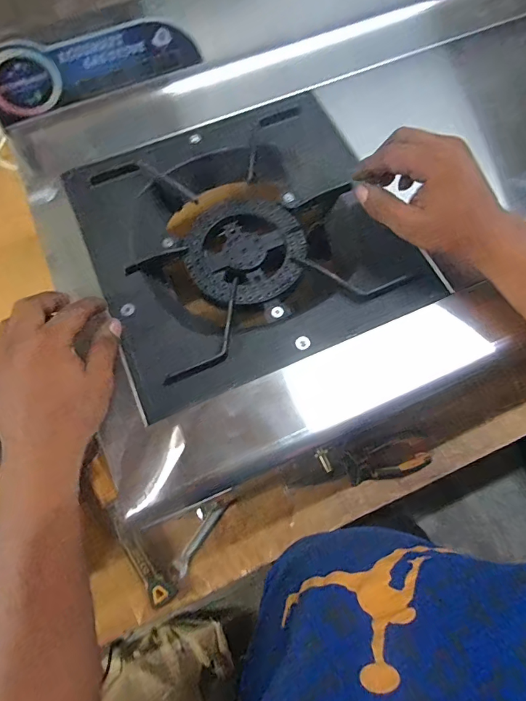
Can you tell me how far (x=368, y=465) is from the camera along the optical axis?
616mm

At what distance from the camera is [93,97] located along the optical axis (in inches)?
18.53

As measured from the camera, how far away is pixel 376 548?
448mm

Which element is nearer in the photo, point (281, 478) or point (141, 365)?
point (141, 365)

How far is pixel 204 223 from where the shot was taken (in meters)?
0.470

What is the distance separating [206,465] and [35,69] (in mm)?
426

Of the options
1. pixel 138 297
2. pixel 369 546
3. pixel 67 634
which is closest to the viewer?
pixel 67 634

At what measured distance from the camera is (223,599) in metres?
1.177

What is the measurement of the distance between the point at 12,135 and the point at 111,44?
144 millimetres

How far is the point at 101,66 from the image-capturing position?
446 millimetres

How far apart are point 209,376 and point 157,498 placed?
0.350 feet

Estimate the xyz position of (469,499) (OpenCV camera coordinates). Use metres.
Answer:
(0.650, 0.471, 1.332)

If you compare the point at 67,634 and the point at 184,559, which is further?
the point at 184,559

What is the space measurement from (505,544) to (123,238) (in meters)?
1.420

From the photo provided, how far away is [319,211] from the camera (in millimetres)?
458

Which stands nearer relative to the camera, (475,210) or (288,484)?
(475,210)

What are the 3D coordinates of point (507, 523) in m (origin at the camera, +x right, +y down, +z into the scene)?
(0.758, 0.536, 1.310)

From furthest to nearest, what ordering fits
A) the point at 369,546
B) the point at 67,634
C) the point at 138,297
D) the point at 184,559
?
the point at 184,559 > the point at 369,546 > the point at 138,297 > the point at 67,634

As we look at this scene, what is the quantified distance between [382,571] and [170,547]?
1.139 ft

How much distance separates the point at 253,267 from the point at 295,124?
0.560 ft

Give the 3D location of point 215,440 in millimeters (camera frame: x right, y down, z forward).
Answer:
(-40, 75, 352)

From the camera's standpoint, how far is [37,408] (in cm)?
29.7

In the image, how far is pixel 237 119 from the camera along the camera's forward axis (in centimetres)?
47.6
